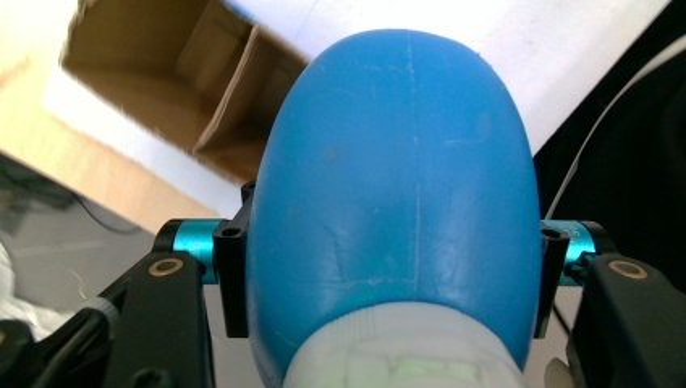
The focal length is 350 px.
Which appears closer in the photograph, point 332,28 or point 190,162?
point 332,28

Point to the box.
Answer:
(162, 89)

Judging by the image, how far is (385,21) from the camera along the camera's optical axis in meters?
0.366

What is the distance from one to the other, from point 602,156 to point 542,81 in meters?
0.158

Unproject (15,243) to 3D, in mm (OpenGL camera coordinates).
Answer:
(-1099, -165, -1169)

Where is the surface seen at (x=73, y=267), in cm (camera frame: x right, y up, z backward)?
(-94.0, -25.6, -121.4)

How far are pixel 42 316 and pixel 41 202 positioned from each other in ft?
1.534

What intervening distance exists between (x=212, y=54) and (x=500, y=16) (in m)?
0.308

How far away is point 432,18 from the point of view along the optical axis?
14.29 inches

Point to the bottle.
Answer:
(397, 177)

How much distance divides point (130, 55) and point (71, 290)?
52.16 inches

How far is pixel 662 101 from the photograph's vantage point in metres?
0.406

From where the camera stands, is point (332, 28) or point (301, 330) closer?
point (301, 330)

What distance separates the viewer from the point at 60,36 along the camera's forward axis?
15.08 inches

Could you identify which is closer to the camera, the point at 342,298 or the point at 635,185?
the point at 342,298

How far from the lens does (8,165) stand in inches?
42.13

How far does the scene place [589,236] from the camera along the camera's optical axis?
90 mm

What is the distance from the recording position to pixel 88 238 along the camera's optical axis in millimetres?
1176

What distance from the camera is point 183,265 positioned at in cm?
7.4
